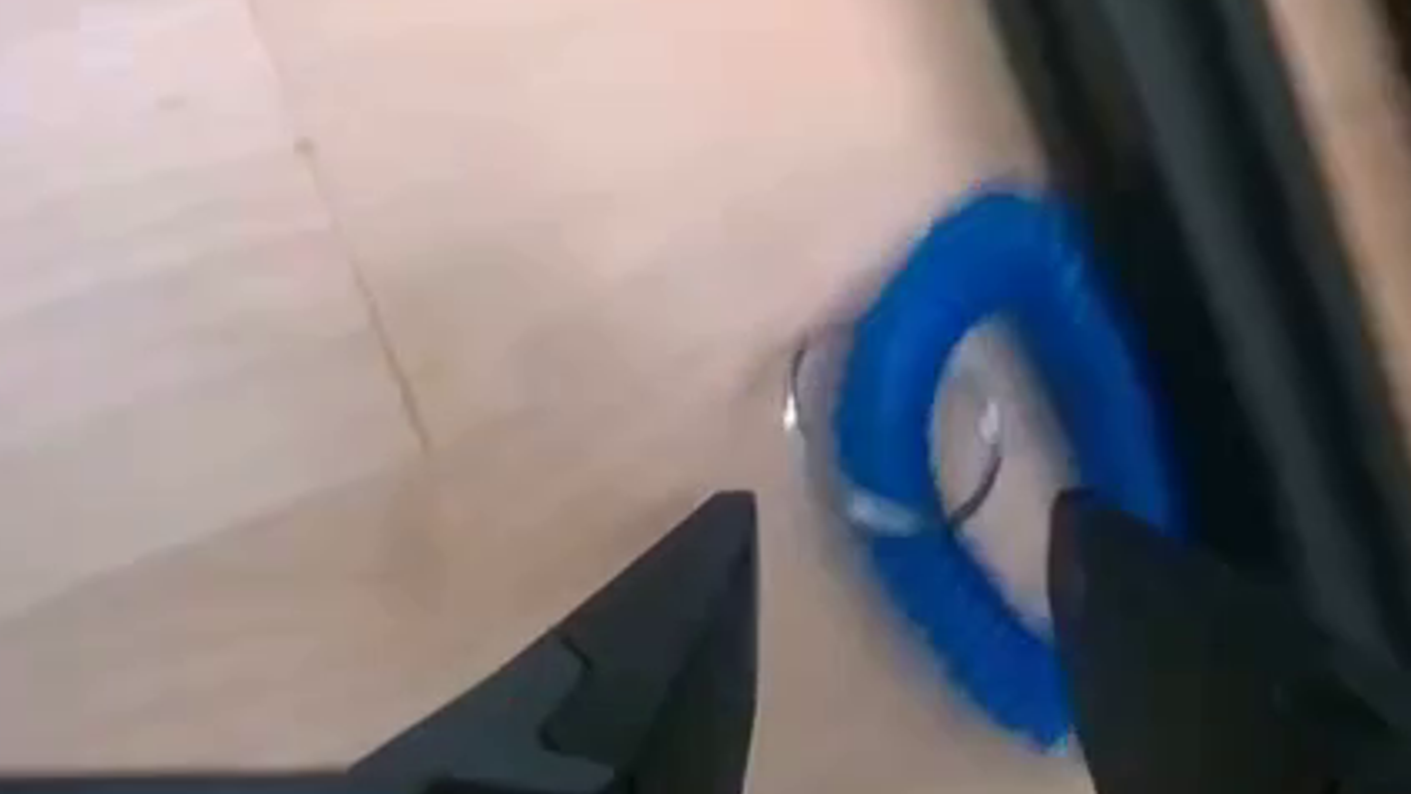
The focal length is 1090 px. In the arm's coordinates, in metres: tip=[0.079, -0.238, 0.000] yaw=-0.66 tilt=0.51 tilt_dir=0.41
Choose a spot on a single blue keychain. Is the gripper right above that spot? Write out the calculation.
Single blue keychain: at (1045, 398)
Going straight down, the gripper lands at: (931, 550)
Gap right in the image ≈ 0.013 m
Gap up in the image ≈ 0.015 m
Image right, in the arm's axes = (cos(yaw), sin(yaw)) = (cos(-0.66), sin(-0.66)) = (0.790, -0.613)
Image up, in the arm's axes = (-sin(yaw), cos(yaw)) = (0.613, 0.790)
Move = gap right × image right + gap up × image up = 0.013 × (0.790, -0.613) + 0.015 × (0.613, 0.790) = (0.019, 0.004) m
Goal = tip + move = (0.079, -0.238) + (0.019, 0.004) = (0.098, -0.234) m
Distance to move = √(0.019² + 0.004²) = 0.019 m
Lined up (within 0.02 m)? 0.019 < 0.02, so yes
